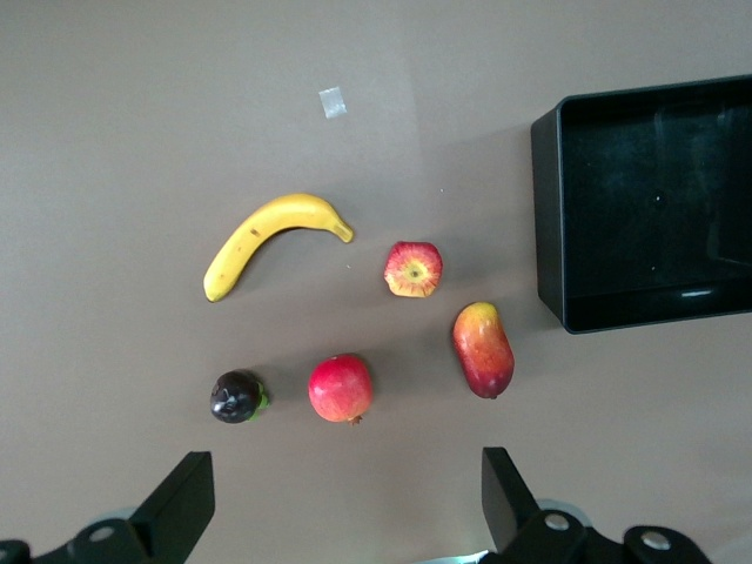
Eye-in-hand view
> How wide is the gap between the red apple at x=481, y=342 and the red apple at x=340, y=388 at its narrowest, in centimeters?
11
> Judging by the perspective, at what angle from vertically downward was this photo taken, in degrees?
13
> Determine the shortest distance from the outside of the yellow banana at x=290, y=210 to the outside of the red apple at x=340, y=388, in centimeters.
13
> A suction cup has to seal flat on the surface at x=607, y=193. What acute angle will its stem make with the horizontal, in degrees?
89
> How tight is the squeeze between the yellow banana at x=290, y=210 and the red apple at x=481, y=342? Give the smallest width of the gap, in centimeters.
16
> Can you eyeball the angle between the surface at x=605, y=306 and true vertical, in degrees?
3
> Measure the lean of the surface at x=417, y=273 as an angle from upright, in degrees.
83
